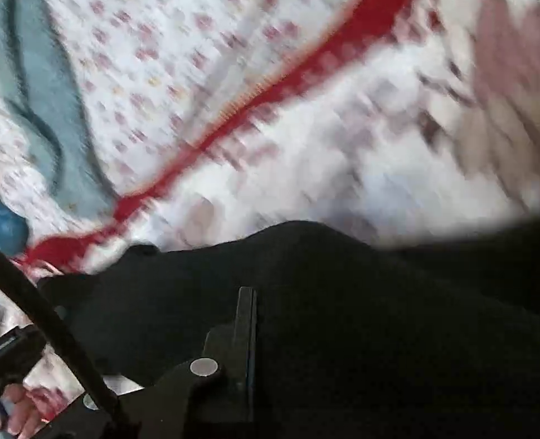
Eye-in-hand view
Question: Which one is deeper in the image, pixel (32, 192) or pixel (210, 167)?
Options: pixel (210, 167) | pixel (32, 192)
Answer: pixel (32, 192)

Question: Which of pixel (231, 222) and pixel (156, 68) is at the front, depth-wise?
Options: pixel (156, 68) | pixel (231, 222)
Answer: pixel (231, 222)

Question: Depth check: which is nearer the camera, pixel (129, 167) or pixel (312, 69)?
Options: pixel (312, 69) | pixel (129, 167)
Answer: pixel (312, 69)

Question: How far back from the lens is pixel (140, 132)?
Options: 55.4 centimetres | 25.4 centimetres
Answer: 55.4 centimetres

